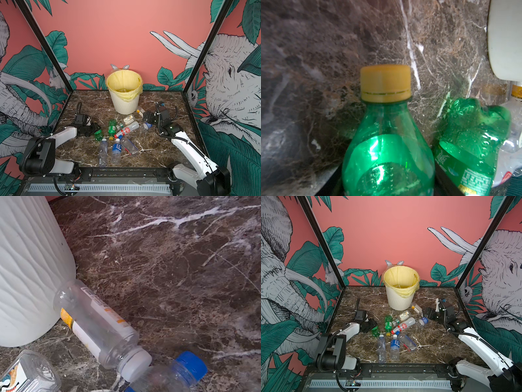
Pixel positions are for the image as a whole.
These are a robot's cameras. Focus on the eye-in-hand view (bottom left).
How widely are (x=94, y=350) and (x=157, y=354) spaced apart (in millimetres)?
83

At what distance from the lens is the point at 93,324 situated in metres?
0.272

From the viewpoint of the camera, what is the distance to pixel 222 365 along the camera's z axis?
283 millimetres

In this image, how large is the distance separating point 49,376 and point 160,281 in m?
0.198

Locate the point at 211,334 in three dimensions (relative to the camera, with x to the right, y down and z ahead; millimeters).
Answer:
(91, 48, 302)

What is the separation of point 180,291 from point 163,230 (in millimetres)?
102

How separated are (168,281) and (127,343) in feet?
0.387

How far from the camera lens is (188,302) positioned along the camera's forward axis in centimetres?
32.5

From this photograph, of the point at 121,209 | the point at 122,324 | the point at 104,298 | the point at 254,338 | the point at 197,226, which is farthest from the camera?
the point at 121,209

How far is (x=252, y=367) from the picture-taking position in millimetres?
278

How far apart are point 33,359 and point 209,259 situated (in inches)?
10.44

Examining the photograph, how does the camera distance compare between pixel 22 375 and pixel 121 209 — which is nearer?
pixel 22 375

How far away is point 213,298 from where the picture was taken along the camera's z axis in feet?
1.056

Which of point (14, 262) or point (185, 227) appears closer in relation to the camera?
point (14, 262)

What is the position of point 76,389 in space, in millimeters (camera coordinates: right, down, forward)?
(-74, 125, 292)

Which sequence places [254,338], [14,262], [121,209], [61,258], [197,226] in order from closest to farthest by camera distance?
[14,262]
[254,338]
[61,258]
[197,226]
[121,209]

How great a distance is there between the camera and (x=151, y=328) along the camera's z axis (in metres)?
0.316

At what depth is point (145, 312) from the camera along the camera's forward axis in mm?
329

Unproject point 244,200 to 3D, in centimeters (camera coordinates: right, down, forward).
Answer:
(14.2, -11.3, 38.0)

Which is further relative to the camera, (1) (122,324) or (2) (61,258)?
(2) (61,258)

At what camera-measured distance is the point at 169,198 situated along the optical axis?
410 mm

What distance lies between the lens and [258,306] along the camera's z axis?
309 mm

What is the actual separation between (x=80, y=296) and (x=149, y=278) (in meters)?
0.108
